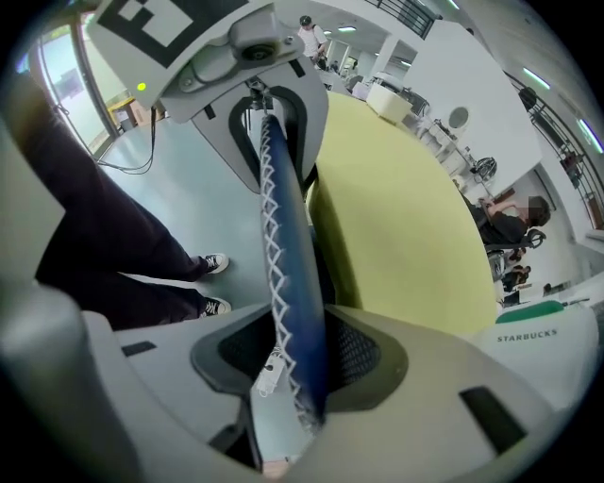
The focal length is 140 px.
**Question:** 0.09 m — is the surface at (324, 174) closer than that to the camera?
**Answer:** nope

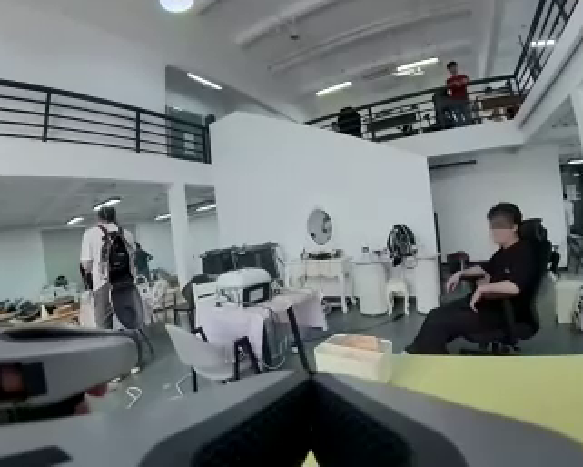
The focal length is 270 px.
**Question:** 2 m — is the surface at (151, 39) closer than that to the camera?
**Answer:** nope

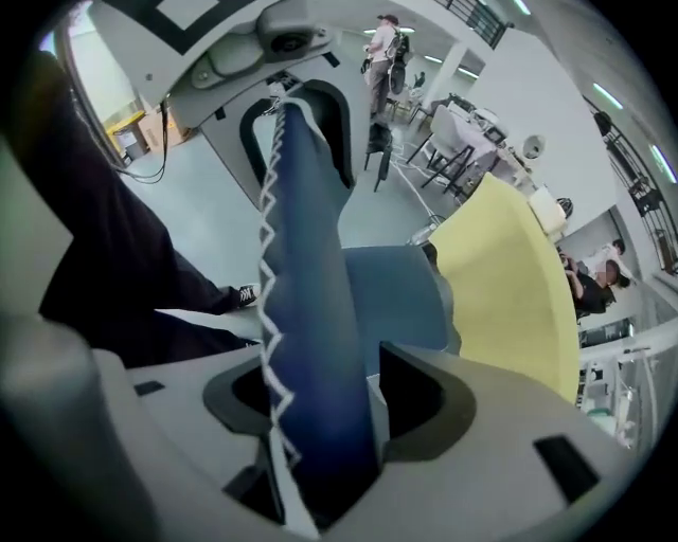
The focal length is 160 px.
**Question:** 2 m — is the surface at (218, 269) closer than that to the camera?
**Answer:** yep

